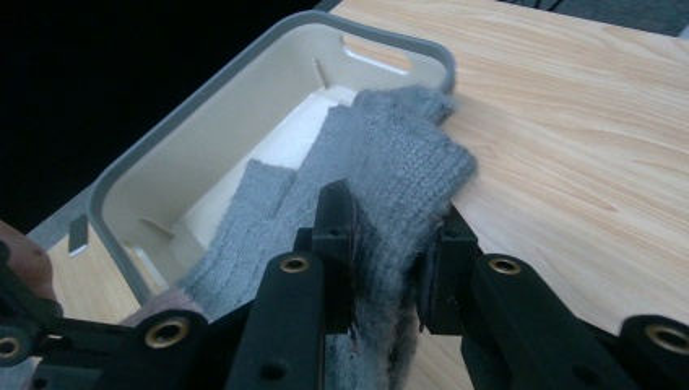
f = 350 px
Distance from camera to the bin seen at [114, 187]: does it exceed 430 mm? Reply YES or NO.
NO.
Distance from camera to pixel [78, 103]: does it exceed 2000 mm? Reply YES or NO.
NO.
Distance from camera to pixel [54, 112]: does it exceed 480 mm? Reply YES or NO.
YES.
Distance from camera to pixel [236, 215]: does it exceed 70 mm? Reply YES or NO.
YES.
Distance from camera to pixel [145, 121]: does it exceed 3000 mm? Reply YES or NO.
NO.
